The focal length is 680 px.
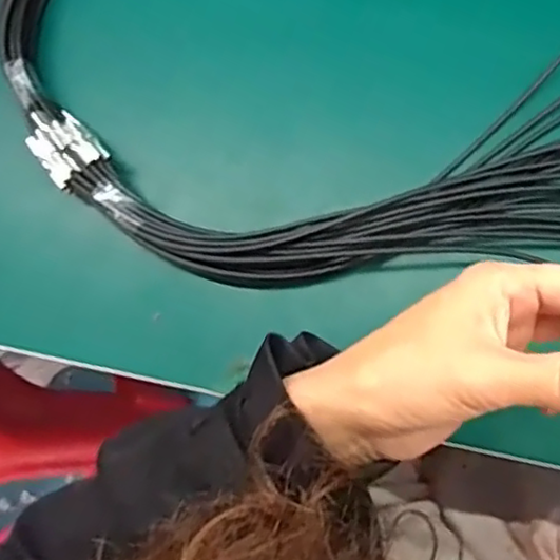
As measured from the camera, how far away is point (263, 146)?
1.532ft

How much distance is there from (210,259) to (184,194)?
5.9cm

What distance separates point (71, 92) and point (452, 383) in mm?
329

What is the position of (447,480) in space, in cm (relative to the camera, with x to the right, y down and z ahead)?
(14.7, 17.1, 59.1)

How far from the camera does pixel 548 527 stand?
0.504 metres

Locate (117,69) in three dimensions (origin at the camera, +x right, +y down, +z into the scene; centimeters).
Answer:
(-10.2, -14.0, 46.6)

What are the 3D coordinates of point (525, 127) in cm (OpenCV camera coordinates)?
(15.4, -9.6, 40.0)

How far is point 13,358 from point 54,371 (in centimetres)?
8.6

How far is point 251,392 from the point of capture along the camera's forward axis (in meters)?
0.308

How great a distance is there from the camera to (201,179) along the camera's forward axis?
458 mm

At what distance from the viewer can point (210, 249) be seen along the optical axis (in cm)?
41.1

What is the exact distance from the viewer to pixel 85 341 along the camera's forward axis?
1.470ft

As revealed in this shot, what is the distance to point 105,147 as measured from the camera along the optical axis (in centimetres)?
45.1

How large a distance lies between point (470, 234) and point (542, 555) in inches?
10.12

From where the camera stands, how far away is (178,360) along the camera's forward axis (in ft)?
1.437

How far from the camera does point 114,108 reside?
0.461 m
